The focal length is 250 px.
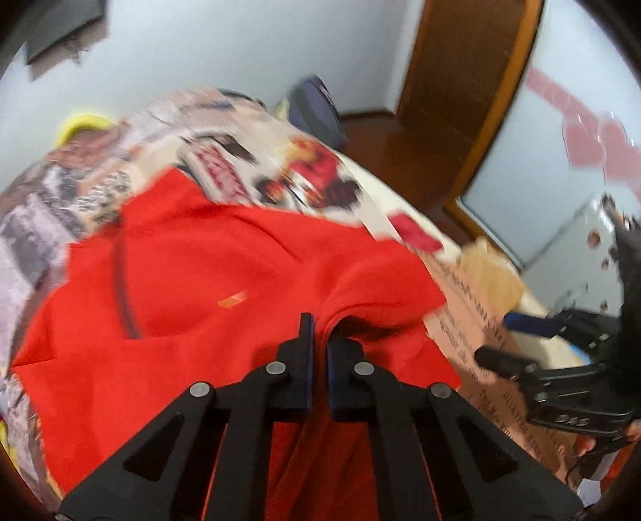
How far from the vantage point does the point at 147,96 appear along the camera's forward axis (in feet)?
2.264

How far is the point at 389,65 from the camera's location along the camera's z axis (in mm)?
1351

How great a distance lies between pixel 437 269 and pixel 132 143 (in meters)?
0.511

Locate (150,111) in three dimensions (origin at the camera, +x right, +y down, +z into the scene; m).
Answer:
(-0.337, -0.290, 0.332)

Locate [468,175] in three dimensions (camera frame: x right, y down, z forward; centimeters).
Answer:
(66.4, -37.1, 91.1)

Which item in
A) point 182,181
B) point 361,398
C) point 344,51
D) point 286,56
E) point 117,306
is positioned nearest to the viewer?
point 361,398

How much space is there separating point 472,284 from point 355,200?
7.74 inches

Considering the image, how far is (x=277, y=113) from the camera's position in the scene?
114.5cm

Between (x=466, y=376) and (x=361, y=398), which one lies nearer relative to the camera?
(x=361, y=398)

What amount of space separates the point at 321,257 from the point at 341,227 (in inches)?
2.28

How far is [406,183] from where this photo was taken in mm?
1227

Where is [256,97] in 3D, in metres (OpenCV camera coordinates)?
(-0.339, -0.847, 1.058)

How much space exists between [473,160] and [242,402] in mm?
1144

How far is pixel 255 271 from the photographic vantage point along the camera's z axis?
19.1 centimetres

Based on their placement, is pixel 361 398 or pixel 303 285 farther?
pixel 303 285

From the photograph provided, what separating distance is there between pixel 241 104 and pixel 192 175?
0.254 metres

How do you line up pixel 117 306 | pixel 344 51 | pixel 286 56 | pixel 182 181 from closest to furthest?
1. pixel 117 306
2. pixel 182 181
3. pixel 286 56
4. pixel 344 51

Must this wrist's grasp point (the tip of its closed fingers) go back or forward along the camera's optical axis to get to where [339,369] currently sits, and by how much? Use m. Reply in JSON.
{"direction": "back", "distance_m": 0.048}

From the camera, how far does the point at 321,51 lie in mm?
1020

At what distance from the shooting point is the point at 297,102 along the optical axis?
3.546ft

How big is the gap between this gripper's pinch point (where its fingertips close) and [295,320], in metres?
0.029

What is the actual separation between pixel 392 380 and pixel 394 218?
299mm

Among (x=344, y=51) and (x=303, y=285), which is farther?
(x=344, y=51)

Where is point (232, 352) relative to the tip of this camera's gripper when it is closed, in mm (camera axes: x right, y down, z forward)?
(-56, 25, 11)

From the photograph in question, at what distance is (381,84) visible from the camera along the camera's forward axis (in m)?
1.474

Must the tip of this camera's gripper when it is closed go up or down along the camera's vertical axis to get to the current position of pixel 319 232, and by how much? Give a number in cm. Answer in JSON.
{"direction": "up", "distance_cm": 5.9}

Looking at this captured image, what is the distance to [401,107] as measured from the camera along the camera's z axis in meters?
1.573
